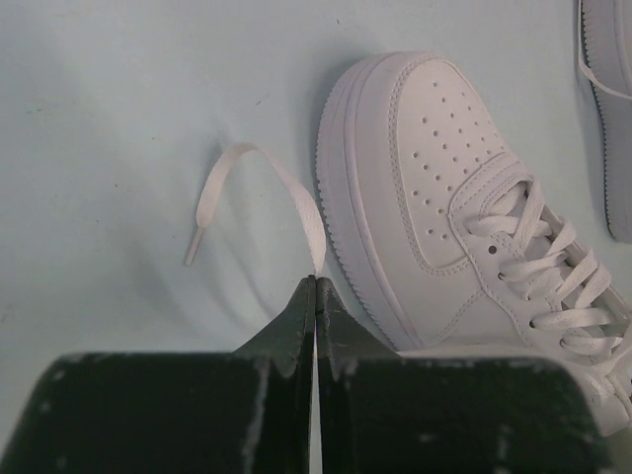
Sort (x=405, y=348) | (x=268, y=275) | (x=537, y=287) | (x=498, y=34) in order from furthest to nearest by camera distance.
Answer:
(x=498, y=34) > (x=405, y=348) > (x=268, y=275) > (x=537, y=287)

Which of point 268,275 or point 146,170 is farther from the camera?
point 268,275

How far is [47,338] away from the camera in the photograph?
0.151m

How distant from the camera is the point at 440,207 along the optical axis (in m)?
0.179

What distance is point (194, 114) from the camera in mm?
172

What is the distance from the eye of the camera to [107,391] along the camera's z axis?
3.3cm

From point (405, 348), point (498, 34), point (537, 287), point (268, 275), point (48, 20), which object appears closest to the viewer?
point (48, 20)

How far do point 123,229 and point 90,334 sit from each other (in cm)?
4.5

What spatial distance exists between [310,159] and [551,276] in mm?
128

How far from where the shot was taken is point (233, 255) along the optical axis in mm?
187

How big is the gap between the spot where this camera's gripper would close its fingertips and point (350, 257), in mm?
63

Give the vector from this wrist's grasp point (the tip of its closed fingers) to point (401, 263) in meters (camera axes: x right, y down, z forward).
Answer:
(0.043, -0.006, 0.044)

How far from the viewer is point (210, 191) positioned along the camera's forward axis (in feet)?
0.587

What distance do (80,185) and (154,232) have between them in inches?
1.32

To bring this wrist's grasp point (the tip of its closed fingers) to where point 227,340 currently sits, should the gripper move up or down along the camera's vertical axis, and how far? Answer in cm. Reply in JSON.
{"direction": "down", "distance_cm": 3.2}

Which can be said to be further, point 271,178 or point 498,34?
point 498,34

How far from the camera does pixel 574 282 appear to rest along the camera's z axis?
17.8 cm

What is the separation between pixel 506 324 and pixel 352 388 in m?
0.170

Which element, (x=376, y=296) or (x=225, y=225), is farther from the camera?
(x=376, y=296)

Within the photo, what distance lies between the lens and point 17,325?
146 millimetres

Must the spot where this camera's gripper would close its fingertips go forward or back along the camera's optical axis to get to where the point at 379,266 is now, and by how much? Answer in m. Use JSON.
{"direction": "forward", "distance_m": 0.049}

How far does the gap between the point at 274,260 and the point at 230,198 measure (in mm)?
38

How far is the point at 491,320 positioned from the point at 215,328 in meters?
0.132

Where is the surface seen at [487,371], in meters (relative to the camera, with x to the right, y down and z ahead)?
(0.015, 0.012, 0.034)

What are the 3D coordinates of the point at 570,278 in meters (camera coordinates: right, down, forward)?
(0.117, 0.018, 0.178)

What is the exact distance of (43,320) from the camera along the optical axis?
15.0cm

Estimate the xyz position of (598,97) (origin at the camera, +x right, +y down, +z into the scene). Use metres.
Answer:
(0.251, -0.128, 0.343)
